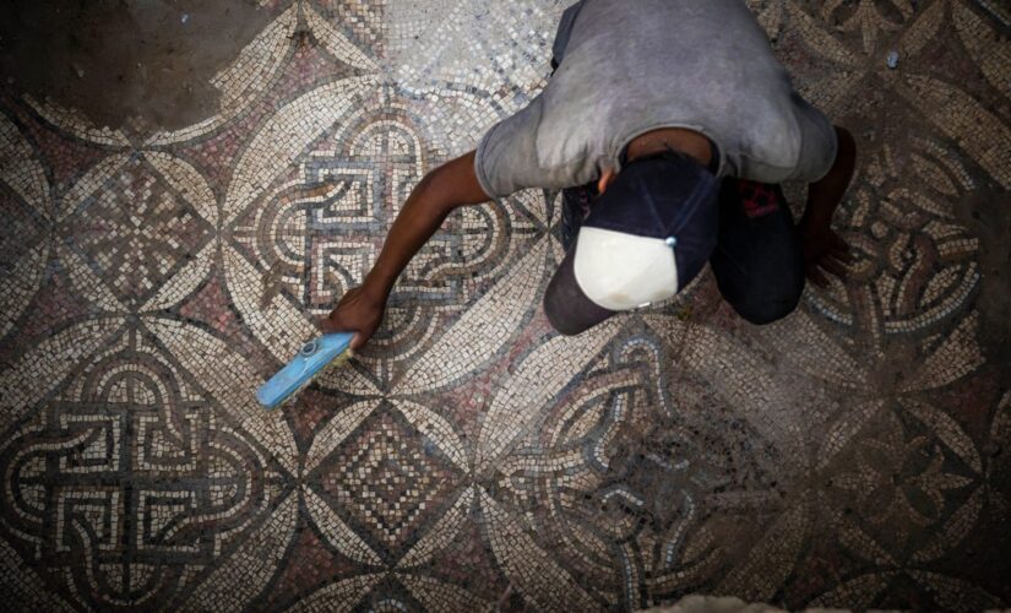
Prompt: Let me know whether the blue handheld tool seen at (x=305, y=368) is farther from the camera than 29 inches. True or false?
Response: True

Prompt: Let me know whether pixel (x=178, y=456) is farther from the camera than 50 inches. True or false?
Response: True

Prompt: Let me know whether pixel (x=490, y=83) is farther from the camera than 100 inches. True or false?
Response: False

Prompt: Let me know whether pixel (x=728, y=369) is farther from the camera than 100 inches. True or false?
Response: False

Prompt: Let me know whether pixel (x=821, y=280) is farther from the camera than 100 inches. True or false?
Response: False

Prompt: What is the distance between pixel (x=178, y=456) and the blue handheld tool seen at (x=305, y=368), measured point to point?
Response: 28.4 centimeters

